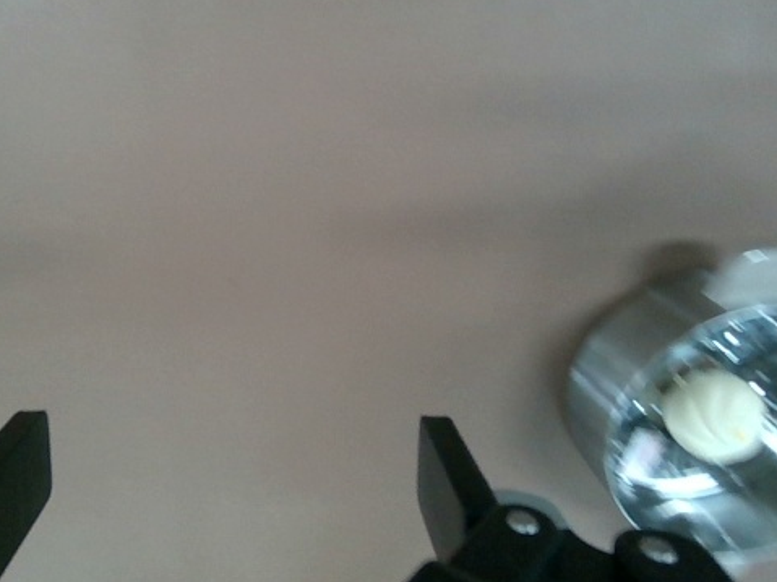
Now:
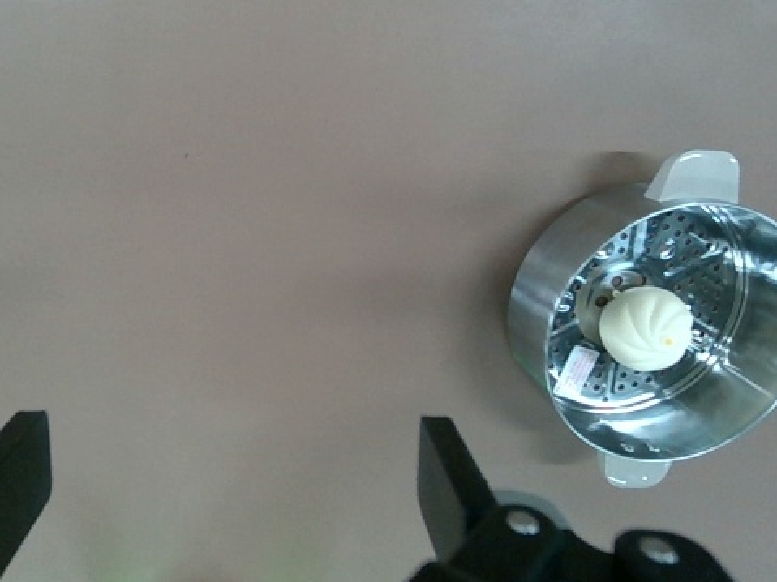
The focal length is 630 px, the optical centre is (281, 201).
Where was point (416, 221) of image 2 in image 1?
[468, 316]
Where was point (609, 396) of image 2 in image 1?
[673, 483]
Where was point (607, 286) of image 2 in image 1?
[670, 371]
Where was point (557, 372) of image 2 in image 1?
[620, 454]
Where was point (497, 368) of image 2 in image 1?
[555, 450]
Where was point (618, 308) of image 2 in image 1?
[682, 397]
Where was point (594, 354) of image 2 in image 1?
[657, 435]
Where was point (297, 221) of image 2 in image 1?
[349, 321]
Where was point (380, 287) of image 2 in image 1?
[434, 379]
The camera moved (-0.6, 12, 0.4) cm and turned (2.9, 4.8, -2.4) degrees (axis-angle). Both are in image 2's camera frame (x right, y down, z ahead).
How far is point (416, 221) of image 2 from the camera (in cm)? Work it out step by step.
In image 1: (468, 316)
Lens distortion: small
Corrected for the turn = (468, 316) rotated by (-2.9, -4.8, 2.4) degrees = (408, 353)
Shift in y = 353 - 221 = 132 px
Pixels from centre = 353 - 201 = 152 px
Depth = (focal length * move down - pixels from centre * move ahead) / shift = (630 * 12 - 152 * 0.4) / 132 = (7560 - 60.8) / 132 = 7499.2 / 132 = 56.8 cm
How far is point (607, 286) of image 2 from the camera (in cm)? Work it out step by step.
In image 1: (670, 371)
Lens distortion: small
Corrected for the turn = (670, 371) rotated by (-2.9, -4.8, 2.4) degrees = (598, 412)
Shift in y = 412 - 286 = 126 px
Pixels from centre = 412 - 201 = 211 px
Depth = (focal length * move down - pixels from centre * move ahead) / shift = (630 * 12 - 211 * 0.4) / 126 = (7560 - 84.4) / 126 = 7475.6 / 126 = 59.3 cm
